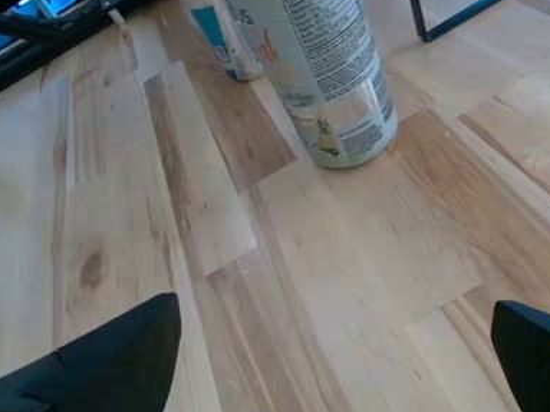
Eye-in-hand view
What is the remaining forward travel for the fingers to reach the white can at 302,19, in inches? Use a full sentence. To be level with the white can at 302,19, the gripper must still advance 4.9 in.
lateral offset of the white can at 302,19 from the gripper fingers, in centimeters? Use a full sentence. The side offset from the fingertips to the white can at 302,19 works out to 1.1 cm left.
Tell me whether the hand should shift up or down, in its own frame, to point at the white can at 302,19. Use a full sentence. To aim directly at the white can at 302,19, the end effector must shift, in its own frame, up.
